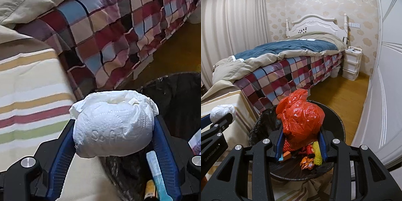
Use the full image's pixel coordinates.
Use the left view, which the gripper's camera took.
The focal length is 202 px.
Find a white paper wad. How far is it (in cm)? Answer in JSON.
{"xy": [112, 128], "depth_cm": 9.8}
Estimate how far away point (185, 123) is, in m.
0.34
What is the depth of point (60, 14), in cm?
46.2
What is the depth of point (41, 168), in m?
0.07
